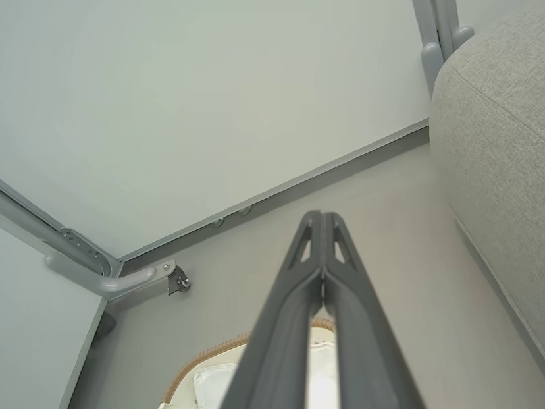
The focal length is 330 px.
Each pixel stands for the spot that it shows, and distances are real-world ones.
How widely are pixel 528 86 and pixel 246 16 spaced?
0.468 meters

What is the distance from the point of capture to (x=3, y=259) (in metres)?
0.693

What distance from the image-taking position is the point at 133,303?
925 mm

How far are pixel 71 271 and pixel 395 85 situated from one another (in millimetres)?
830

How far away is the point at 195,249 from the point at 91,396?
1.303 ft

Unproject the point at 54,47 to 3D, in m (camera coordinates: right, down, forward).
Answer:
(-0.383, -0.276, 0.595)

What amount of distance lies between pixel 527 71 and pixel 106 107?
694 millimetres

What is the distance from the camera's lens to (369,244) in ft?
2.096

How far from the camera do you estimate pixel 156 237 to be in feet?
2.983

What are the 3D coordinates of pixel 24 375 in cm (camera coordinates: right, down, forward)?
(-46.0, 31.9, 64.7)

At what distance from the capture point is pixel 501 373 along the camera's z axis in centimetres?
39.4

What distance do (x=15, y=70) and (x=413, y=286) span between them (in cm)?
81.1

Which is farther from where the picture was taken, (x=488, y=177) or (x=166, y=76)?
(x=166, y=76)

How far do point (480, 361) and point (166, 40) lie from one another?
713 mm

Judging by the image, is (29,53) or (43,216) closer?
(29,53)

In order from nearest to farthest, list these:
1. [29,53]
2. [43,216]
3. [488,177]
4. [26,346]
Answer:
[488,177]
[29,53]
[26,346]
[43,216]

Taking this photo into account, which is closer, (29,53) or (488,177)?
(488,177)

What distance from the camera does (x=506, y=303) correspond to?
440 millimetres

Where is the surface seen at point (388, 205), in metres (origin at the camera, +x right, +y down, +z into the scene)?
(0.251, 0.004, 0.676)

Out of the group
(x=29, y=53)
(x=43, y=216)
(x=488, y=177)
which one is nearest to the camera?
(x=488, y=177)

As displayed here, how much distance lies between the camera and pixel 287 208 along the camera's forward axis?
2.776ft

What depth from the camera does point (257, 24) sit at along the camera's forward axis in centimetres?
56.6

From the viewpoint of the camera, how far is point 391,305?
1.750ft
